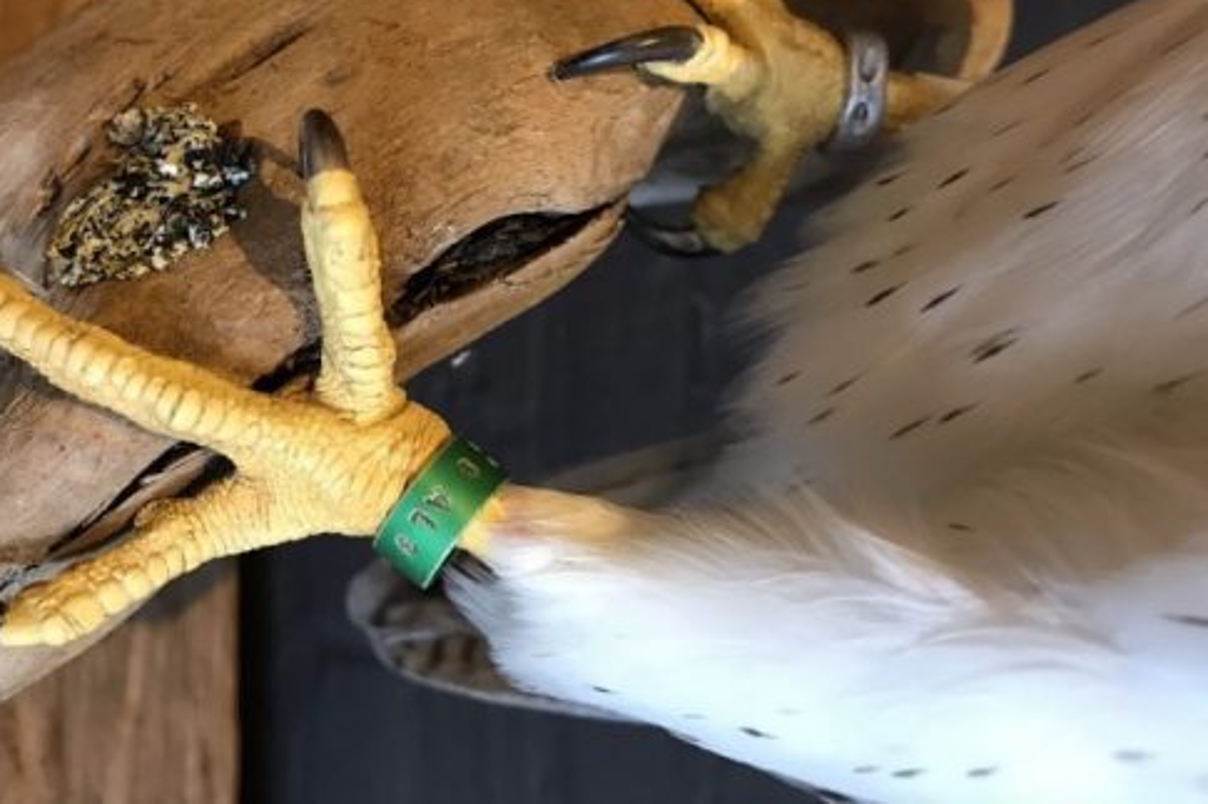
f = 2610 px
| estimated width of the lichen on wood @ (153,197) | 1.9 cm |
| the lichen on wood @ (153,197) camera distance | 32.8 cm |
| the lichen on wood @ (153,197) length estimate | 2.8 cm |
